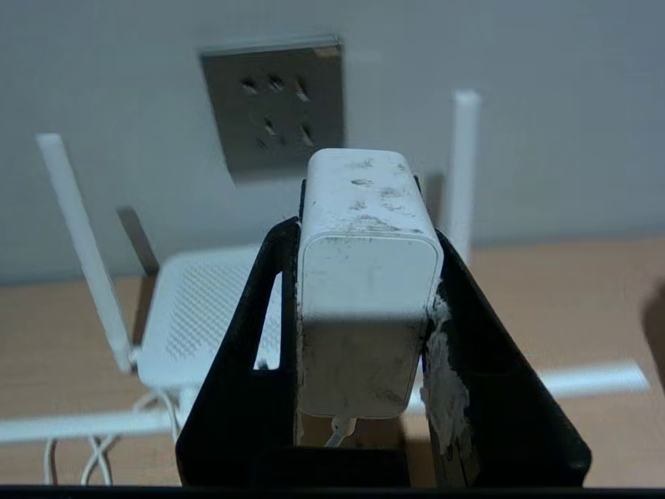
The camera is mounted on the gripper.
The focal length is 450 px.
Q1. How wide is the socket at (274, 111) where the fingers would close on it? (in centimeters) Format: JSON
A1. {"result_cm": 8.2}

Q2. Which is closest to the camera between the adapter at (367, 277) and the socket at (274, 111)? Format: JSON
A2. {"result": "adapter"}

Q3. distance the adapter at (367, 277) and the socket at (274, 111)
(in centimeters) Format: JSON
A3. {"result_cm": 21.0}

